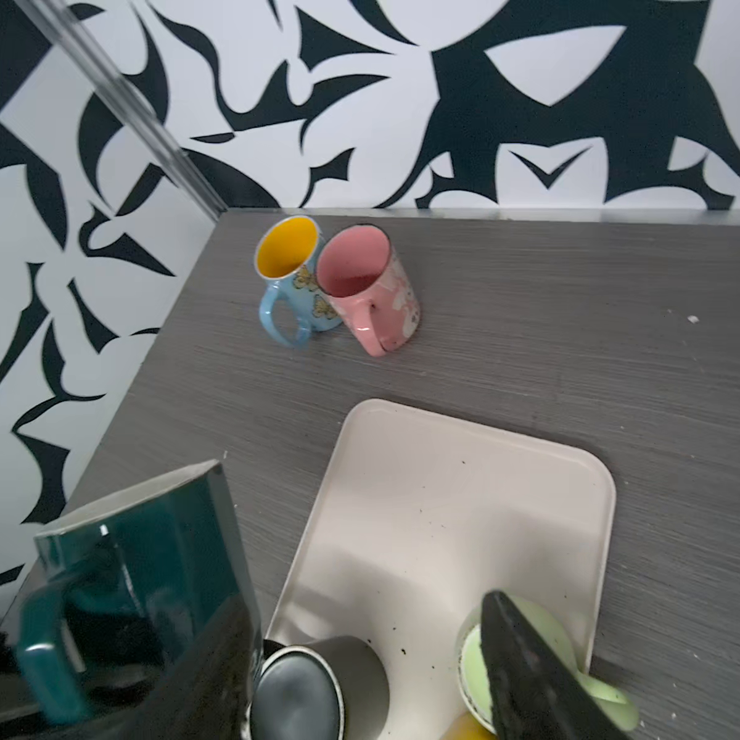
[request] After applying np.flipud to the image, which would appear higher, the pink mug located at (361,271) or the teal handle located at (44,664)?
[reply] the teal handle
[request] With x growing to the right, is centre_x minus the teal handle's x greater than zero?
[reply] yes
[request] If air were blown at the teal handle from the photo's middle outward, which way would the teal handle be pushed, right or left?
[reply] left
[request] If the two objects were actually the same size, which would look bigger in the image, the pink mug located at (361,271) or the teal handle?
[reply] the teal handle
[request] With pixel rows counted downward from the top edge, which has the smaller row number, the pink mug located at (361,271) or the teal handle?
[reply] the pink mug
